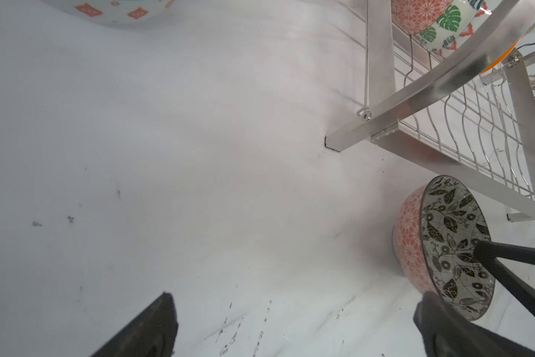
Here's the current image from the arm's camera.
the dish rack at (443, 84) in-plane TCP correction - 93 mm to the right and 60 mm up.
the dish rack at (443, 84) forward distance from tips along the approach axis - 99 mm.
